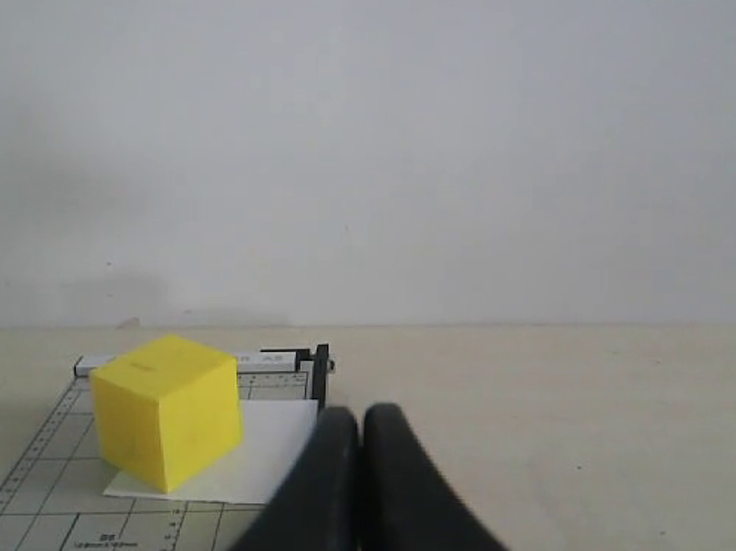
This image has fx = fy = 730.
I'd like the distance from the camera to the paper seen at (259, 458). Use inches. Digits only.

17.6

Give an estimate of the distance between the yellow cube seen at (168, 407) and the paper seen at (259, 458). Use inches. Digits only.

2.9

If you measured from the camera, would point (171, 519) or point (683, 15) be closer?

point (171, 519)

